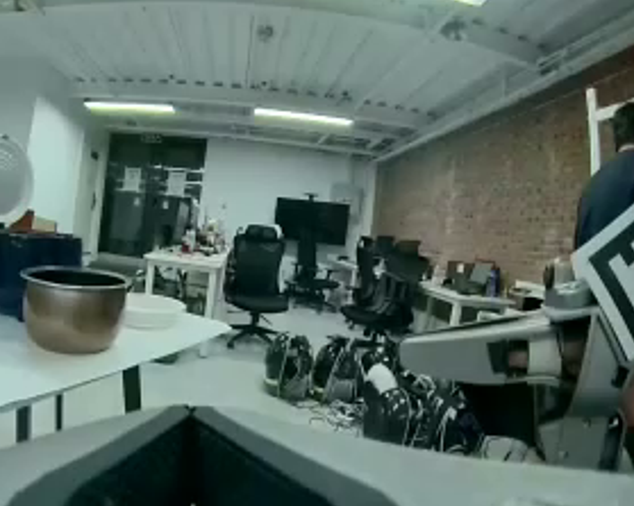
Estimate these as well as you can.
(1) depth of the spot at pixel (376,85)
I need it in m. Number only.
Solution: 3.853
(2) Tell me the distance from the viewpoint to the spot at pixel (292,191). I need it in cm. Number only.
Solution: 523.6
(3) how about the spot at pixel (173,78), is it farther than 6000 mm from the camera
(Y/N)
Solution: N
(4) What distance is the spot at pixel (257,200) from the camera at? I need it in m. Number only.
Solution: 5.101
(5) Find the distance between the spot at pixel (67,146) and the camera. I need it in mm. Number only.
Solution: 3593
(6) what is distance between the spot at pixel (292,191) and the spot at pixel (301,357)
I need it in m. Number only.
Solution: 3.489
